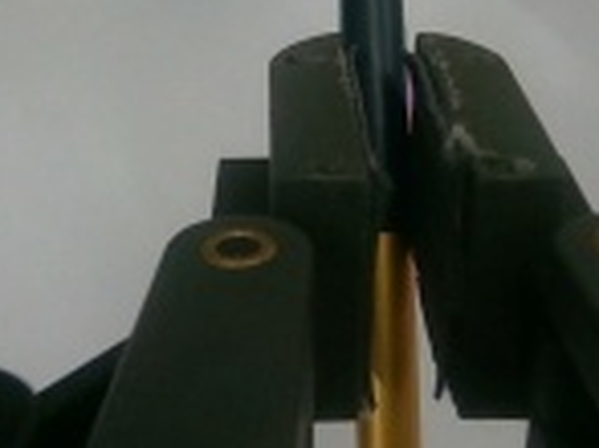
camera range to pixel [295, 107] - 87 millimeters.
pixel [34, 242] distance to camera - 188 millimeters.
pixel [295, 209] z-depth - 79 millimeters.
